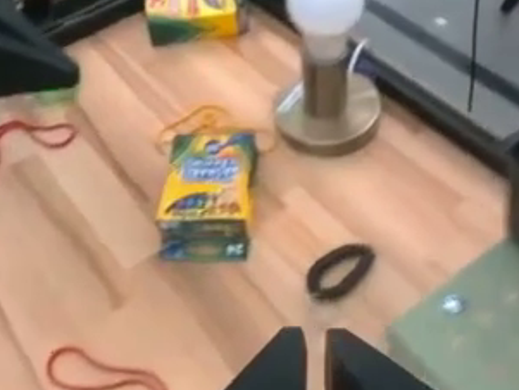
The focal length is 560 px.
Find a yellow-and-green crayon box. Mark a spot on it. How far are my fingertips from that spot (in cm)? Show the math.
Where the fingertips would meet: pixel (323, 348), depth: about 10.9 cm
Yellow-and-green crayon box: pixel (195, 11), depth: about 59.1 cm
Ahead = object depth - fingertip depth = 59.1 - 10.9 = 48.2 cm
Right of the fingertips: about -8.9 cm
Down from the fingertips: about -27.6 cm
Total distance = sqrt(ahead^2 + right^2 + down^2) = sqrt(48.2^2 + (-8.9)^2 + (-27.6)^2) = 56.3 cm
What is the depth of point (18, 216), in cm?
48.4
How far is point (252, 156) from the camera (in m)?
0.475
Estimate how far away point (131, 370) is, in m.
0.395
